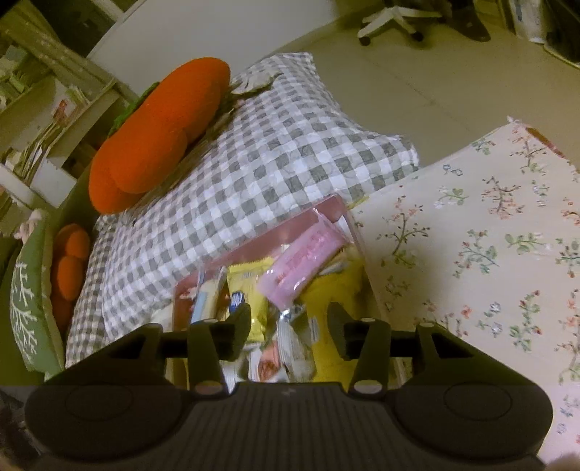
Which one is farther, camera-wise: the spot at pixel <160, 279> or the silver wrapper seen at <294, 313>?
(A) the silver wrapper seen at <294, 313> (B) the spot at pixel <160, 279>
B
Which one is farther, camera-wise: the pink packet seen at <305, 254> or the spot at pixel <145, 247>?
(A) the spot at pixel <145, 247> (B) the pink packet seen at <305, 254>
A
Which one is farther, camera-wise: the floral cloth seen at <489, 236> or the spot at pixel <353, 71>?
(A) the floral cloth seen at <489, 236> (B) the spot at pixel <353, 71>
B
